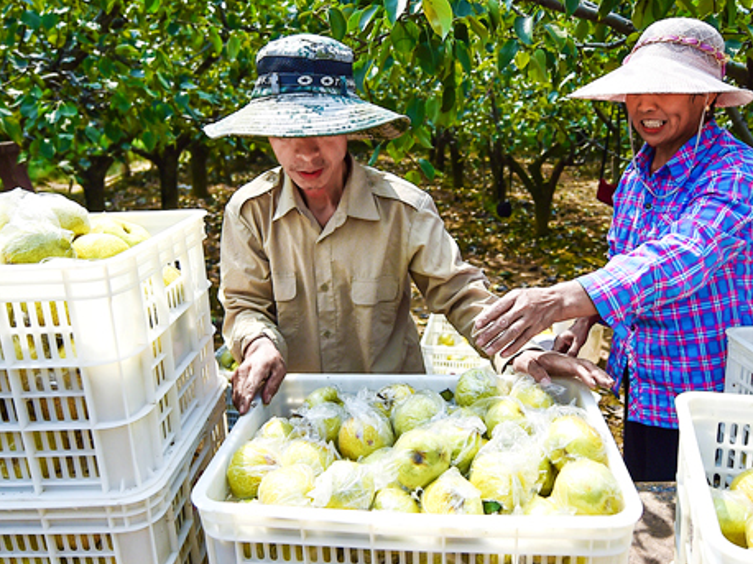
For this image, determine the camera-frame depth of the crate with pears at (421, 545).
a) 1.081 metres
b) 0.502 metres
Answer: a
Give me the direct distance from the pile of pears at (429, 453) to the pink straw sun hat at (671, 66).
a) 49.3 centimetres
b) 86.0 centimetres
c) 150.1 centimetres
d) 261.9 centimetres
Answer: b
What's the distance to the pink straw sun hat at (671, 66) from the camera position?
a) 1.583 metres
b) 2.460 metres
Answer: a
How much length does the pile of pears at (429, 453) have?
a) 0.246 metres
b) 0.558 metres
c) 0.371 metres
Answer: b
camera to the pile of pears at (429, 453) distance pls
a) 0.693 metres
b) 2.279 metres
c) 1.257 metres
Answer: c
